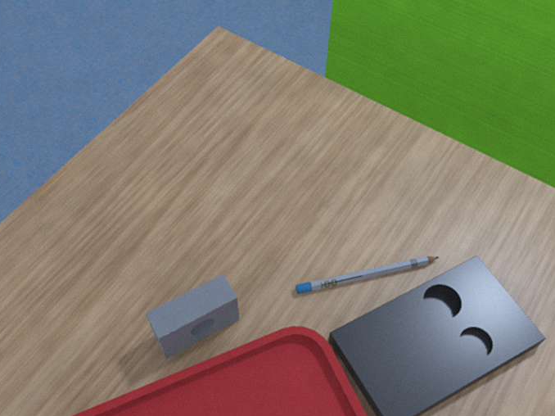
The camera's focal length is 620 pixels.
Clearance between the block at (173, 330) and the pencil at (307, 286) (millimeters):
57
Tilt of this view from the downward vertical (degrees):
34
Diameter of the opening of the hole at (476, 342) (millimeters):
28
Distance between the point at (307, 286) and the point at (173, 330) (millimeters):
131
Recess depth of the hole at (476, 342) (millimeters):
8
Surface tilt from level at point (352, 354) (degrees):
0
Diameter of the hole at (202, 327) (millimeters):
23
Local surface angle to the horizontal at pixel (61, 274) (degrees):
0
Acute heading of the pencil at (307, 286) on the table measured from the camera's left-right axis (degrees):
14
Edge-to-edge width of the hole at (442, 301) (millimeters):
33
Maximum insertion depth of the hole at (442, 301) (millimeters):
14
